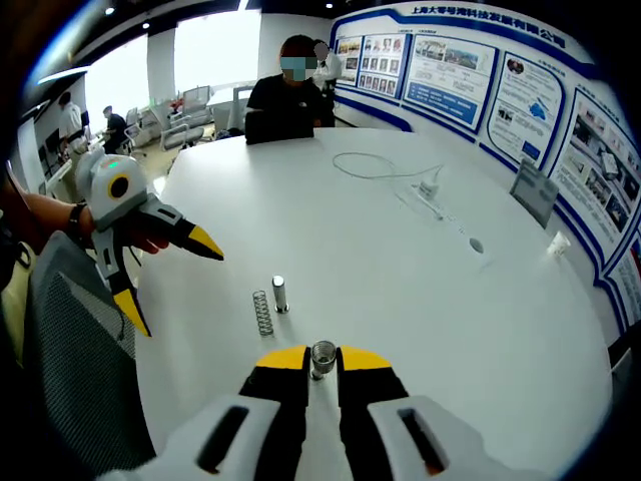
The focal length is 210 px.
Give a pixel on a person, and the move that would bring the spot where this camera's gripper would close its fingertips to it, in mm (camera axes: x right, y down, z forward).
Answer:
[291,95], offset (-168, -828, 736)

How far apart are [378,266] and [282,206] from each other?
0.636 ft

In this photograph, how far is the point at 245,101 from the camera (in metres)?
1.42

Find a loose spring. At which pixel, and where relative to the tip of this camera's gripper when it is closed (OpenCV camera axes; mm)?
[262, 313], offset (-75, 14, 103)

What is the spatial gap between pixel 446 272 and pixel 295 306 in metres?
0.24

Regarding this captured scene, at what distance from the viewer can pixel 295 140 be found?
2.020 feet

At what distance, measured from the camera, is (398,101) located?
222.8 cm

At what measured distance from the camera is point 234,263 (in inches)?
10.76

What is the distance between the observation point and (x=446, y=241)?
351mm

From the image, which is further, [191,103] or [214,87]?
[214,87]

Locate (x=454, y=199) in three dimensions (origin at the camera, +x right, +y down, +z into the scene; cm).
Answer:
(34.0, -12.3, 46.8)

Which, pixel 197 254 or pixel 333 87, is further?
pixel 333 87

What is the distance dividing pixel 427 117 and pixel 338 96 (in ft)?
7.44

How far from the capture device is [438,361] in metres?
0.20

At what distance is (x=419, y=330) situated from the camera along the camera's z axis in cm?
23.0

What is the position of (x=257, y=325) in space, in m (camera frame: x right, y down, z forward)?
(-0.075, 0.088, 0.219)

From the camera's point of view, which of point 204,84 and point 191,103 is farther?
point 204,84

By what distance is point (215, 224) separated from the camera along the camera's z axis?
32.2 centimetres

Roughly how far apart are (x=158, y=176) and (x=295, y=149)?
2.37m
